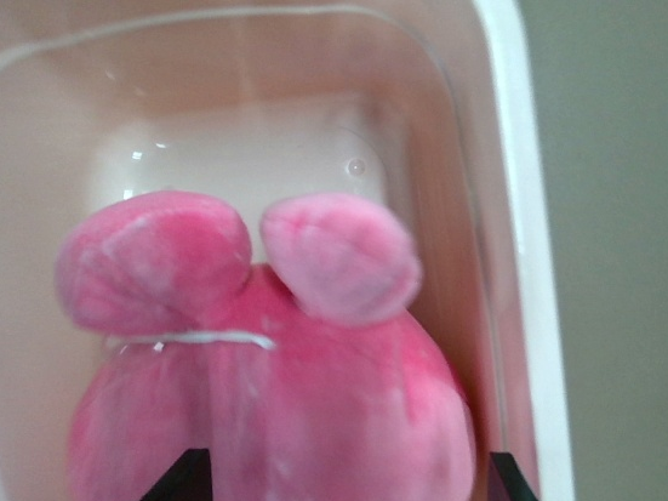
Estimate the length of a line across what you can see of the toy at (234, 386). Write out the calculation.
Physical size: about 15.6 cm
Edge pixels: (90, 386), (458, 386)
Size in the image = 458 - 90 = 368 px
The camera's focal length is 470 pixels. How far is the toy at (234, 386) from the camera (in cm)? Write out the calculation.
Depth = focal length * physical size / size in the image = 470 * 15.6 / 368 = 19.9 cm
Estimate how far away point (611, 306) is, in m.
0.30
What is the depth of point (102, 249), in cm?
17.3
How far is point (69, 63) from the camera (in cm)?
24.1
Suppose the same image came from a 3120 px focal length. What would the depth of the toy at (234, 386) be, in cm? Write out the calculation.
Depth = focal length * physical size / size in the image = 3120 * 15.6 / 368 = 132.3 cm
